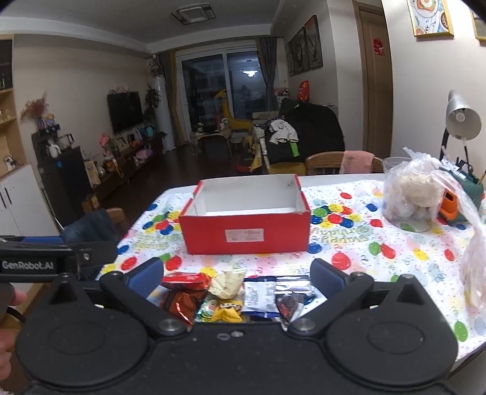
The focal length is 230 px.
Prompt: In a horizontally flipped, selfie-style version of this photo, is the plastic bag near [410, 194] on the left or right?
Response: Left.

Prompt: For someone standing in front of the camera and facing it, is the plastic bag near [410, 194] to their left or right?
Response: Left.

